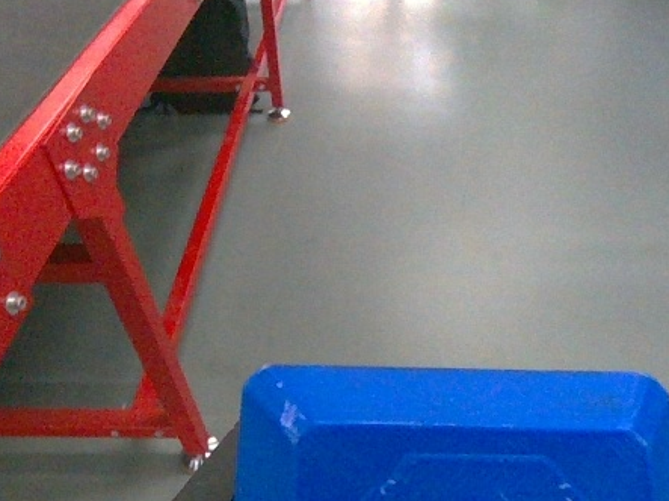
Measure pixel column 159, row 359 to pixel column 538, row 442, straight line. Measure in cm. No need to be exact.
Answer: Best guess: 100 cm.
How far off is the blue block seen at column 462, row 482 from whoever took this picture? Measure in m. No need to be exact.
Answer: 0.06 m, roughly.
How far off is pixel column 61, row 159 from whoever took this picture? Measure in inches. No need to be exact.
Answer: Looks like 26 in.
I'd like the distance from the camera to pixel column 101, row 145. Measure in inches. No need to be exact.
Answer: 29 in.
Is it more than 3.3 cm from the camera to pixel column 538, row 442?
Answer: yes
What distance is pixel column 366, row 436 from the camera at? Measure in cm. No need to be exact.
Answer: Close to 6 cm.
